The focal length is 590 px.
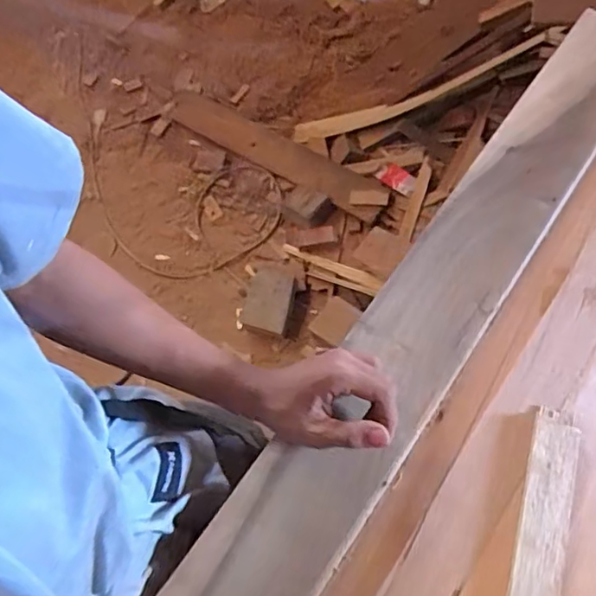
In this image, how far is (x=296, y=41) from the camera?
201.7cm

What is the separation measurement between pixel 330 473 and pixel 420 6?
1684 millimetres

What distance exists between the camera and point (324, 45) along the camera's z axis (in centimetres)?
197.6

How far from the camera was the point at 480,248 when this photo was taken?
56.7 cm

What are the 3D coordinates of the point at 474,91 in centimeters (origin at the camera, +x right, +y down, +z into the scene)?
(48.5, -56.8, 157.6)

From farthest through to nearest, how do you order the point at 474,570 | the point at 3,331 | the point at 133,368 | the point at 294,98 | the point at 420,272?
the point at 294,98 → the point at 420,272 → the point at 133,368 → the point at 474,570 → the point at 3,331

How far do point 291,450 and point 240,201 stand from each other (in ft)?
4.52

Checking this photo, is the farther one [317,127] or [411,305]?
[317,127]

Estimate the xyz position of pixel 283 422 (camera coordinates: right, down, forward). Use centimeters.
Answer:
(-1.1, 9.8, 46.4)

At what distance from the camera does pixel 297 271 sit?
1.65 meters

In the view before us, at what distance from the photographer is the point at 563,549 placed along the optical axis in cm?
46.1

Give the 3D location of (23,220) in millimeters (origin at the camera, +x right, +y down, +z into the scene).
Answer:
(-176, -50, 383)

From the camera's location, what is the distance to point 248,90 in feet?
6.49

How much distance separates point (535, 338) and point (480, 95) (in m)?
1.22

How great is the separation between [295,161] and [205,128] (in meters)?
0.34

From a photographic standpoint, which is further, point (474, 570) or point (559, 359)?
point (559, 359)

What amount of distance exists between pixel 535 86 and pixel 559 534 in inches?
18.35

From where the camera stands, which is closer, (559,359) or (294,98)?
(559,359)

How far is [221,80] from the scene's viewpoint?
2.05 m

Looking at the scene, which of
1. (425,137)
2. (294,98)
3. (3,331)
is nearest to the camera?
(3,331)

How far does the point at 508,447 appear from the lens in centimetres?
49.7

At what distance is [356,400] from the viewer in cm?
50.8

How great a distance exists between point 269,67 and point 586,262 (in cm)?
169.0
